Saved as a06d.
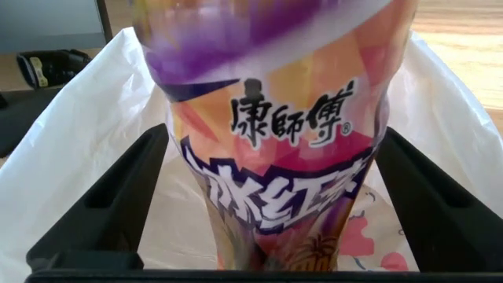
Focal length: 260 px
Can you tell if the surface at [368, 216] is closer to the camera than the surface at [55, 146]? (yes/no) No.
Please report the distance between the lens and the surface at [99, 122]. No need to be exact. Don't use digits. Fourteen centimetres.
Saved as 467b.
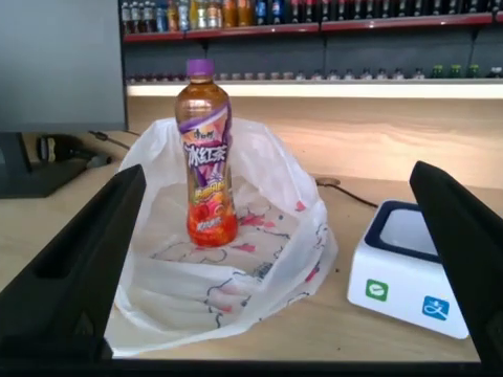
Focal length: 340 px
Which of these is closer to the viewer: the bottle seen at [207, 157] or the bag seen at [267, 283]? The bag.
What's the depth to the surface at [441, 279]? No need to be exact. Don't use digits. Twenty-eight centimetres.
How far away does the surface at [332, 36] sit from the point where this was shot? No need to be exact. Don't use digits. One hundred eighty-three centimetres.
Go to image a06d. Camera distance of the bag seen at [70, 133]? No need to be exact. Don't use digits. Twelve centimetres.
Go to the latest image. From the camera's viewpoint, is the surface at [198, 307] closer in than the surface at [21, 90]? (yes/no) Yes.
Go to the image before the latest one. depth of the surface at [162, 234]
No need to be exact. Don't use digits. Eighteen centimetres.
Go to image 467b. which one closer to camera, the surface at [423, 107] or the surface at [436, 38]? The surface at [423, 107].
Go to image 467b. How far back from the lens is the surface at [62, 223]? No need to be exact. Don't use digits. Fifty-two centimetres.
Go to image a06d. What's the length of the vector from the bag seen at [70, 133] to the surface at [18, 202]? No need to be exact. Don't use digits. Four centimetres.
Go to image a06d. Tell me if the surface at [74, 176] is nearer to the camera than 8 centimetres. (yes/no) No.
